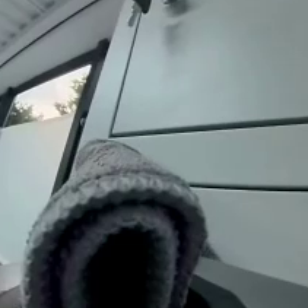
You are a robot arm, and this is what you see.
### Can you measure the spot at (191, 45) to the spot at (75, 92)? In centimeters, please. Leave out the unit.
172.3

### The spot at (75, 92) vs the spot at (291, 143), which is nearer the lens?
spot at (291, 143)

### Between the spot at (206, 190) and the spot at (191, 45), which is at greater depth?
spot at (191, 45)

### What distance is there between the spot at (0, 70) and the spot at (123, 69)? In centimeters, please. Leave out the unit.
284.0

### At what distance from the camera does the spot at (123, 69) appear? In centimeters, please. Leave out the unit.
17.6

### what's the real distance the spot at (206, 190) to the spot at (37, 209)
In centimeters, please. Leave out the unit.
157.5

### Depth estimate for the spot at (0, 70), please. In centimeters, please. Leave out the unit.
215.5

